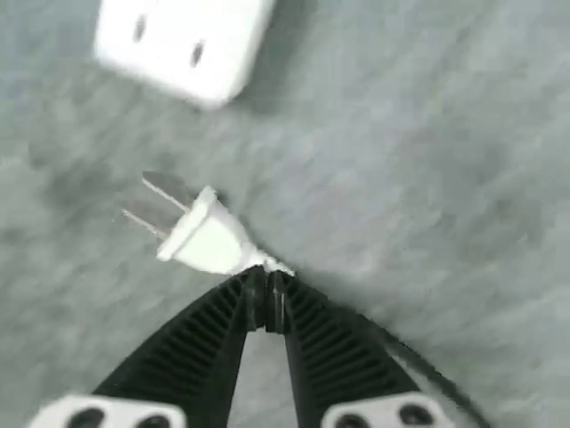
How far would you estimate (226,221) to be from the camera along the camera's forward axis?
12.0cm

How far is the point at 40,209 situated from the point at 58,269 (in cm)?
2.2

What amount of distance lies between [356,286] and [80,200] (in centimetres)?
9.0

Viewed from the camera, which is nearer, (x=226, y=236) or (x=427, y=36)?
(x=427, y=36)

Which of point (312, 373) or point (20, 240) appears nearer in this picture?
point (312, 373)

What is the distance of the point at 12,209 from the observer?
12.6cm

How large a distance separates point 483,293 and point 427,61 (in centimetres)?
7.5

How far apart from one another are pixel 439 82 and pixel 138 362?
0.317ft

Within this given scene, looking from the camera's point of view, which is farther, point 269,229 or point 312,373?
point 269,229

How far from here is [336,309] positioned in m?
0.11

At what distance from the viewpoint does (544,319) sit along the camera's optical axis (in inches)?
5.20

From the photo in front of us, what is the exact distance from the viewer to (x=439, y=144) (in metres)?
0.11

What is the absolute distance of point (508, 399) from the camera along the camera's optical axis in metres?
0.15

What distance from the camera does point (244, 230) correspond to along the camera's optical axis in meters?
0.12

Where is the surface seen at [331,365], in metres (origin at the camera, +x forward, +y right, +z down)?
(0.089, 0.008, 0.033)

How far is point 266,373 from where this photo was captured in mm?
151

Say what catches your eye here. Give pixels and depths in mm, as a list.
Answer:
- white rectangular outlet socket [183,41]: 81 mm
- small white two-prong plug [200,233]: 119 mm

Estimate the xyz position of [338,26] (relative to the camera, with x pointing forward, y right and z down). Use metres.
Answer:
(0.098, 0.011, -0.046)
